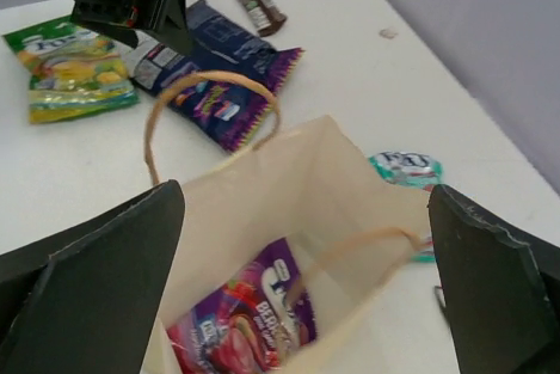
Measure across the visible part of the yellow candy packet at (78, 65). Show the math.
True size ≈ 11.6 cm
Endpoints: (30, 81), (117, 54)
Apparent size = √((117 − 30)² + (81 − 54)²) = 91 px
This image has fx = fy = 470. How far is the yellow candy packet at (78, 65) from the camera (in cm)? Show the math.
Depth = focal length × true size / apparent size = 470 × 11.6 / 91 = 59.9 cm
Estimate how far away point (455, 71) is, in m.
0.79
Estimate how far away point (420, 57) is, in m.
0.80
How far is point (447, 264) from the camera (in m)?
0.13
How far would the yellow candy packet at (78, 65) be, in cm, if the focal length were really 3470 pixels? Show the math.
Depth = focal length × true size / apparent size = 3470 × 11.6 / 91 = 442.3 cm
